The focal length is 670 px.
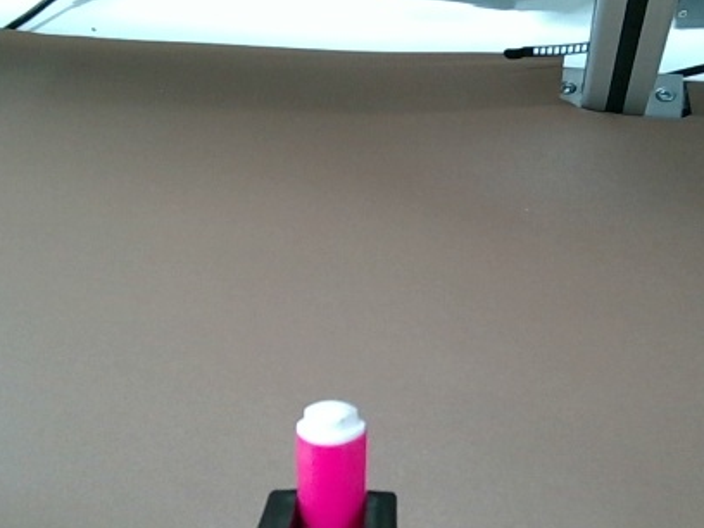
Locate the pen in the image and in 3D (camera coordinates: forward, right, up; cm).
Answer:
(330,525), at (14.2, -0.5, -5.6)

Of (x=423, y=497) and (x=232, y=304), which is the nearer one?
(x=423, y=497)

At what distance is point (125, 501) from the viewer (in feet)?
1.119

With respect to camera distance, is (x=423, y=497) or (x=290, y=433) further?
(x=290, y=433)

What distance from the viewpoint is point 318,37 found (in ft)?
1.715

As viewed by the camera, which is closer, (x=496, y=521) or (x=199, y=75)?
(x=496, y=521)

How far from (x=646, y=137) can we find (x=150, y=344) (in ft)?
1.064

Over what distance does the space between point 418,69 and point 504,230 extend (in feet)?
0.494

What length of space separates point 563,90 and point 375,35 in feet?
0.510

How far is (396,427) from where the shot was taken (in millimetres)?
337

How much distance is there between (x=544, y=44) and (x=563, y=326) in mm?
231

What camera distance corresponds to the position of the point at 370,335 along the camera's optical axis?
36.9cm

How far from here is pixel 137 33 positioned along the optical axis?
56.5cm

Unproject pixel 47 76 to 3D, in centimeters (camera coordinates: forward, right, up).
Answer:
(54.6, -24.2, 14.9)

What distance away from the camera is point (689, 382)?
0.323m

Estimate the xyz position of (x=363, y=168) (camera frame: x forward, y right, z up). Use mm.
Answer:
(435, 8, 62)

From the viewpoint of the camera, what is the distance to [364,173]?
1.420 ft

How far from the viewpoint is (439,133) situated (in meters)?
0.440
